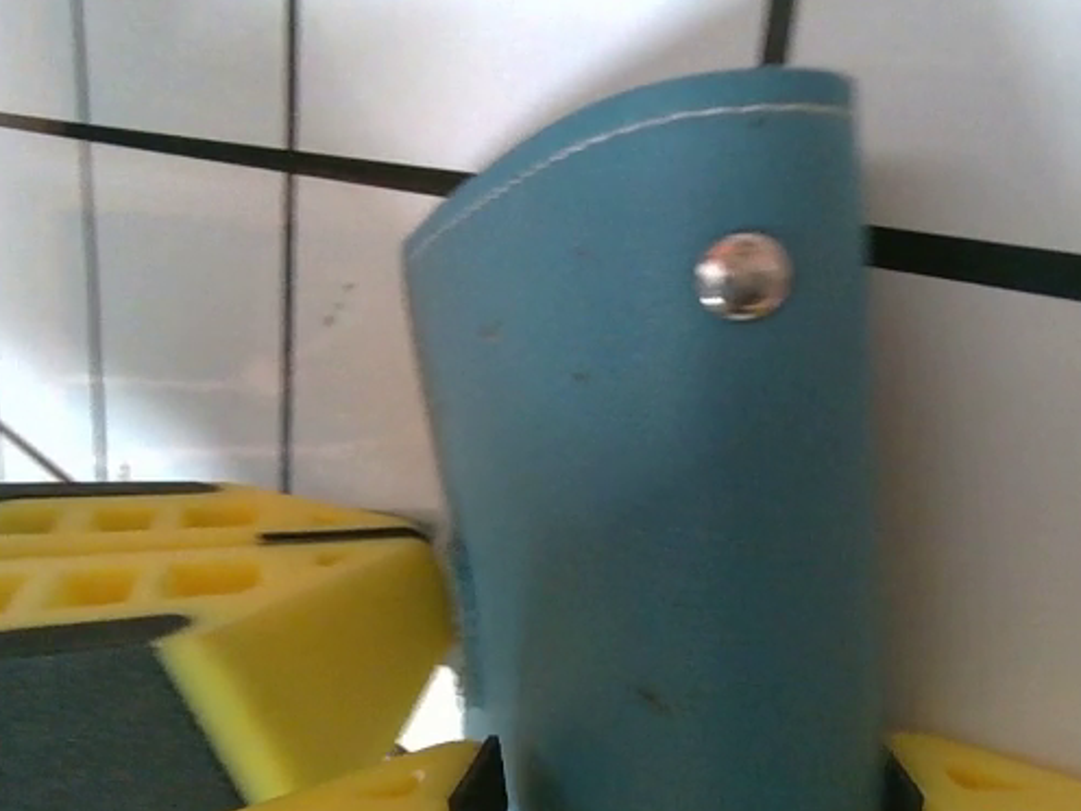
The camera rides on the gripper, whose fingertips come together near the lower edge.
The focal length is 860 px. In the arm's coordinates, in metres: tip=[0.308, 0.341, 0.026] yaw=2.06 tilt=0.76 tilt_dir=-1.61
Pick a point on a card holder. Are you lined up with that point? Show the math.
Card holder: at (665, 563)
Where the gripper would land if it went straight down: (683, 782)
Offset right in the picture ≈ 0.011 m, ignoring height (the point only appears left of the landing spot because of the viewpoint)
Offset up in the picture ≈ 0.028 m
Picture right, in the arm's axes = (cos(yaw), sin(yaw)) = (cos(2.06), sin(2.06)) = (-0.470, 0.883)
Picture up, in the arm's axes = (-sin(yaw), cos(yaw)) = (-0.883, -0.470)
Move = offset right · picture right + offset up · picture up = 0.011 · (-0.470, 0.883) + 0.028 · (-0.883, -0.470) = (-0.030, -0.003) m
Goal = tip + move = (0.308, 0.341) + (-0.030, -0.003) = (0.278, 0.338) m
Length of the move = √((-0.030)² + (-0.003)²) = 0.030 m
Lined up (within 0.02 m)? 0.030 ≥ 0.02, so no
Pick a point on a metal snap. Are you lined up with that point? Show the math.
Metal snap: at (744, 273)
Where the gripper would land if it went straight down: (683, 782)
Offset right in the picture ≈ 0.018 m
Offset up in the picture ≈ 0.051 m
Picture right, in the arm's axes = (cos(yaw), sin(yaw)) = (cos(2.06), sin(2.06)) = (-0.470, 0.883)
Picture up, in the arm's axes = (-sin(yaw), cos(yaw)) = (-0.883, -0.470)
Move = offset right · picture right + offset up · picture up = 0.018 · (-0.470, 0.883) + 0.051 · (-0.883, -0.470) = (-0.053, -0.008) m
Goal = tip + move = (0.308, 0.341) + (-0.053, -0.008) = (0.255, 0.333) m
Length of the move = √((-0.053)² + (-0.008)²) = 0.054 m
Lined up (within 0.02 m)? 0.054 ≥ 0.02, so no
